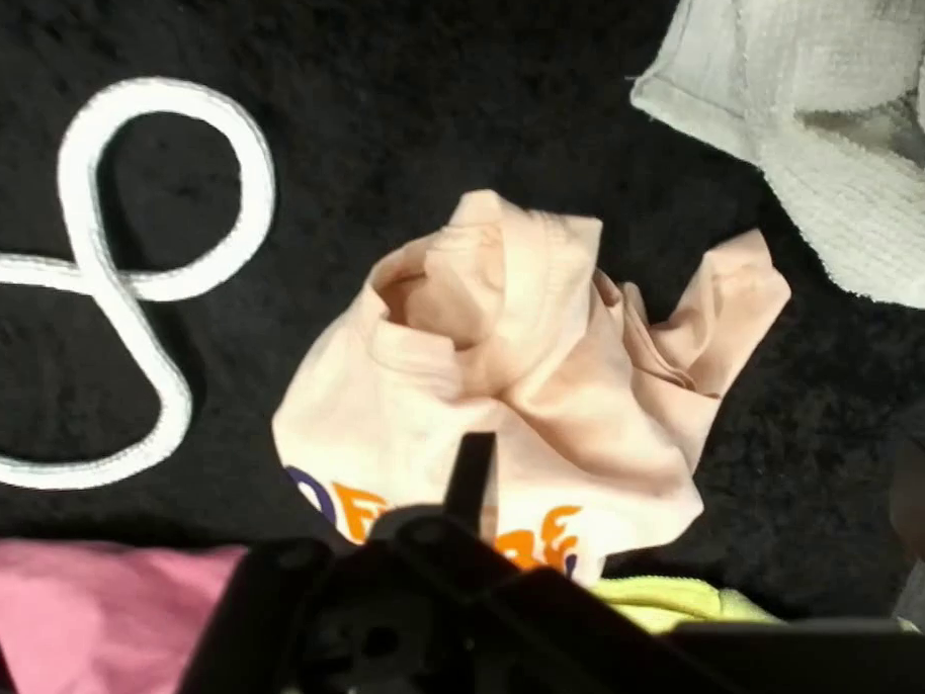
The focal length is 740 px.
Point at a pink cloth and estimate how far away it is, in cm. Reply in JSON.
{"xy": [490, 338], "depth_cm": 29.9}
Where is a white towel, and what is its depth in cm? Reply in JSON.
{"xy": [917, 102], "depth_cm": 25.6}
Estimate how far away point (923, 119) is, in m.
0.257
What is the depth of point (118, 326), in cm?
35.2
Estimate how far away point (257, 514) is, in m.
0.413
